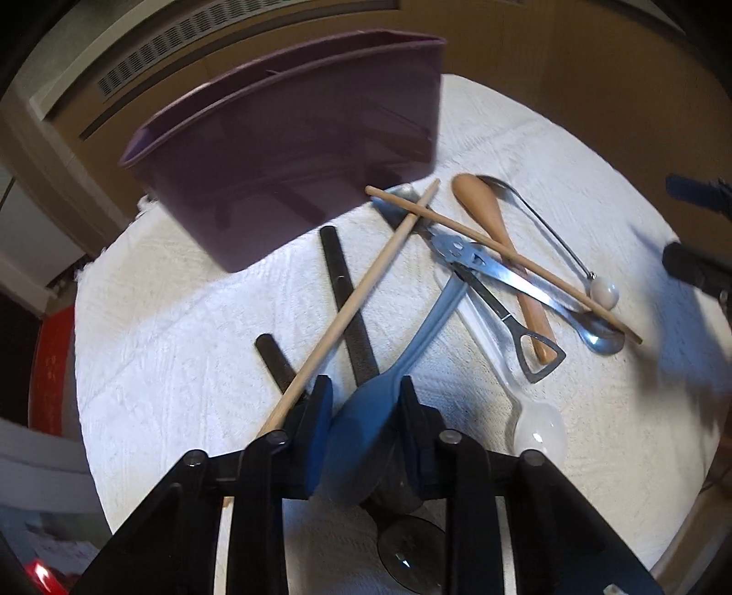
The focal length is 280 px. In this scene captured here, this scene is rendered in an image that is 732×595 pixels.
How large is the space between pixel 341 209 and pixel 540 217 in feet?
0.458

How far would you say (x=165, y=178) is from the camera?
0.098 m

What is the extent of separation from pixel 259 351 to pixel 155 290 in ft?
0.391

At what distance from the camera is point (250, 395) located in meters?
0.140

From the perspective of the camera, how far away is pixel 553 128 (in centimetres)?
22.2

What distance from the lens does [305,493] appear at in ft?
0.208

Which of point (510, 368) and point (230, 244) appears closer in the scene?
point (510, 368)

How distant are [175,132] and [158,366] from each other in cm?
14.7

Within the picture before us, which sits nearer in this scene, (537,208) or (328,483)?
(328,483)

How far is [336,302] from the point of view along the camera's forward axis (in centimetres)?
15.6

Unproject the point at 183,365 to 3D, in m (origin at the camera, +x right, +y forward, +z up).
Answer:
(-0.116, 0.151, -0.034)

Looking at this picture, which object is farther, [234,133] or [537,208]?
[537,208]

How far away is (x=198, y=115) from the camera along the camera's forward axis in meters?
0.083

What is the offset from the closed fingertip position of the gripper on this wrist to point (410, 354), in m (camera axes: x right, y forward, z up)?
(0.023, 0.007, 0.014)

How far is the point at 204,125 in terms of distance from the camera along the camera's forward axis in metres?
0.088

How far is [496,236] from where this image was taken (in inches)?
6.32

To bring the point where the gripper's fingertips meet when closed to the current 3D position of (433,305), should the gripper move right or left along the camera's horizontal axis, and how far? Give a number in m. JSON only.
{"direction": "right", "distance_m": 0.038}

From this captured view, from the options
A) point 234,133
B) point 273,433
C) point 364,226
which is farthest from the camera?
point 364,226

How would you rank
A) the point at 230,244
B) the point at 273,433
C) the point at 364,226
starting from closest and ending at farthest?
the point at 273,433 → the point at 230,244 → the point at 364,226

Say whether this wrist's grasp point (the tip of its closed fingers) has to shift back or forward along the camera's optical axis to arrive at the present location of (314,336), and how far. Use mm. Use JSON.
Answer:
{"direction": "forward", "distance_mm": 20}

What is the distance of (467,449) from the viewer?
0.069m

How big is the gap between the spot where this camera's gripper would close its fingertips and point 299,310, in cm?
5.8

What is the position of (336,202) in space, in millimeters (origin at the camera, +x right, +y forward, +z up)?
(-19, 173, 70)

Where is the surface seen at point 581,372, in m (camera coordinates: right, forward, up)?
(0.123, 0.123, -0.035)

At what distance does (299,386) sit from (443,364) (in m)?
0.073

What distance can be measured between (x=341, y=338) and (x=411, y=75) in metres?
0.153
